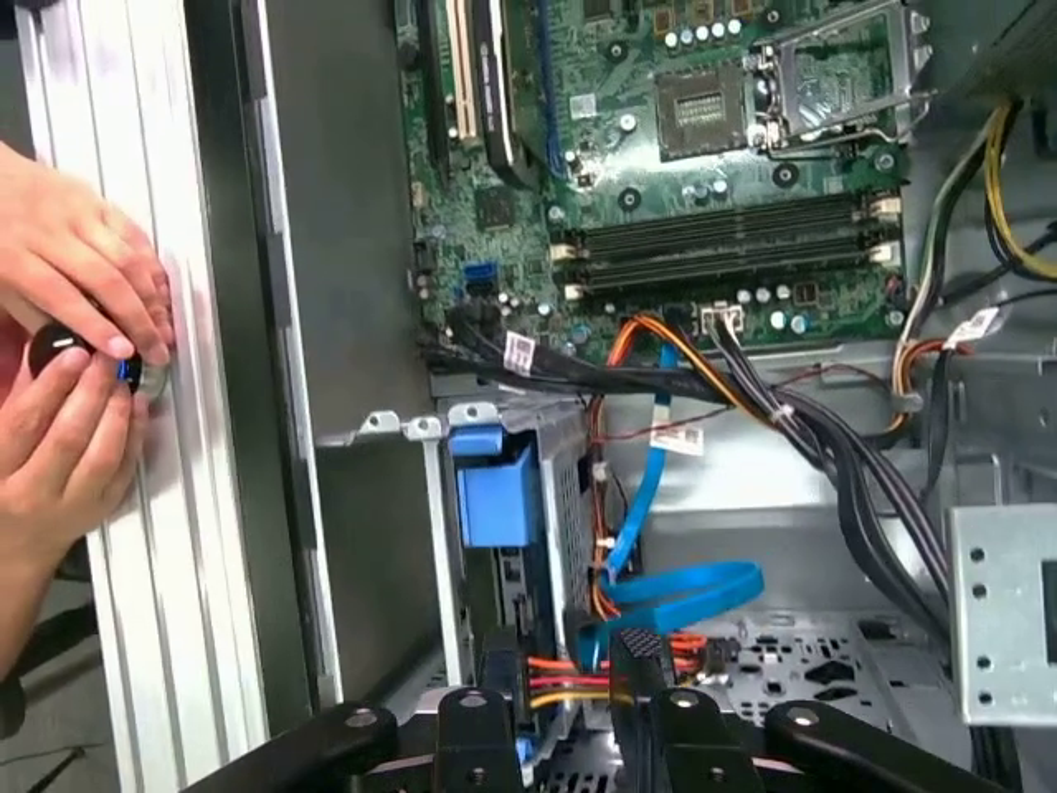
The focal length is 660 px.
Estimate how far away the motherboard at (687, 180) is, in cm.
33.4
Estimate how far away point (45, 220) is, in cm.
39.7
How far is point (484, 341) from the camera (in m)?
0.295
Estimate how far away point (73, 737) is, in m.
1.477
